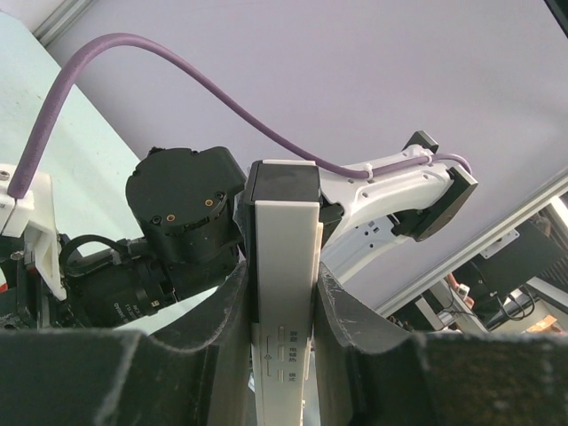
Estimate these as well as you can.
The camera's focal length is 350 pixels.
Operator: closer one? the surface at (412, 211) / the surface at (262, 54)
Robot: the surface at (412, 211)
Operator: What depth would a depth sensor at the camera report for the surface at (482, 324)? Give it in centimetres. Roughly is fine.
Robot: 96 centimeters
Operator: i need the depth for the surface at (266, 259)
Give it in centimetres. Roughly is fine.
Robot: 11 centimeters
Operator: If you stretched a string from the surface at (387, 21) straight to the surface at (262, 54), how long would it be? Give it in centimetres. Roughly is fine.
Robot: 29 centimeters
Operator: distance camera the surface at (236, 216)
Give it in centimetres. Roughly is fine.
Robot: 22 centimeters
Operator: Estimate how far the surface at (236, 216) lies from the surface at (482, 324) in the physical scene. Give it in centimetres. Roughly is fine.
Robot: 98 centimeters
